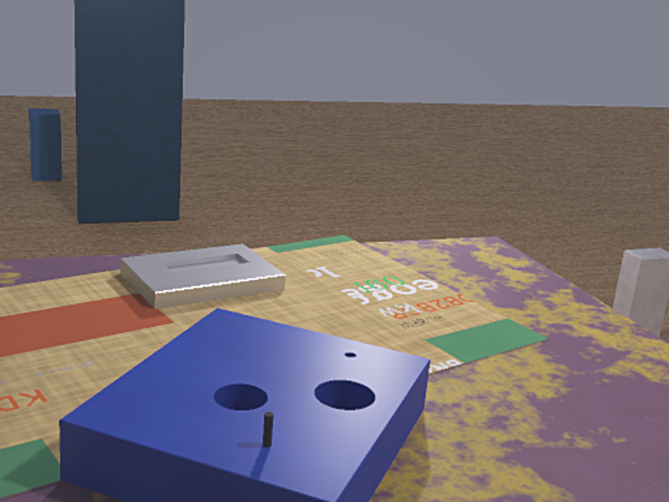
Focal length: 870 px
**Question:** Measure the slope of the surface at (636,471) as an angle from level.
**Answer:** 0°

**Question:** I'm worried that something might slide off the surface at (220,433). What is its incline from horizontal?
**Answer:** 0°

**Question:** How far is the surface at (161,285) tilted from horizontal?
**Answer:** 2°

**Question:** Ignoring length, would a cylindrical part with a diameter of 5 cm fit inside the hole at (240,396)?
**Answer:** no

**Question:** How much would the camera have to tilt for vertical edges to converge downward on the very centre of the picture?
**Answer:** 71°

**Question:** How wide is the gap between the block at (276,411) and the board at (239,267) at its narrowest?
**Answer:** 8 cm

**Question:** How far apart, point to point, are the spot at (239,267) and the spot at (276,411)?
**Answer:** 25 cm

